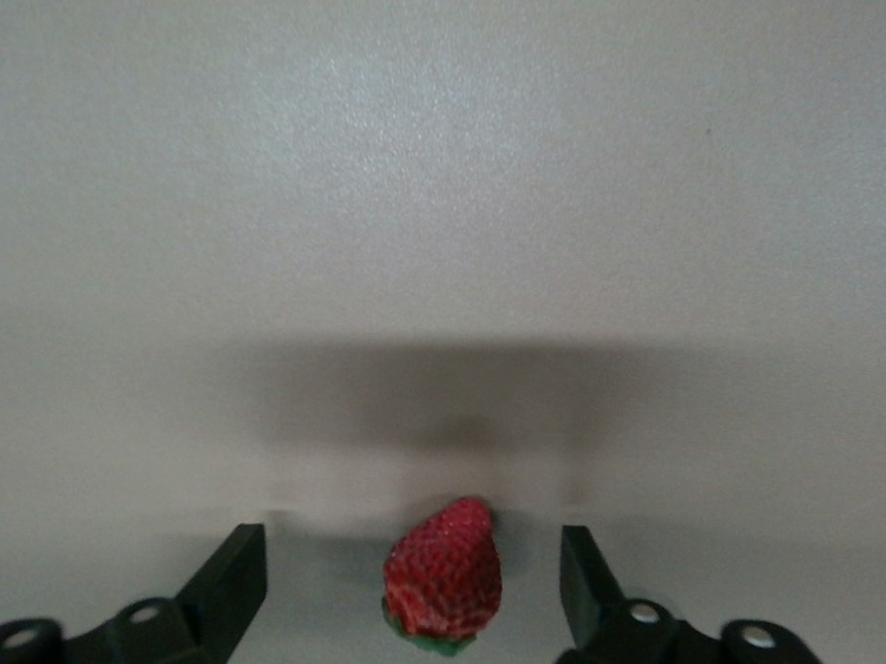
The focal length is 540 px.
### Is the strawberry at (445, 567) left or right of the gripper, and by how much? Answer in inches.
right: 0.4 inches

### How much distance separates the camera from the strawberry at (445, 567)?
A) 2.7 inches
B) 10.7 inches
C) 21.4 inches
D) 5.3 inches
D) 5.3 inches

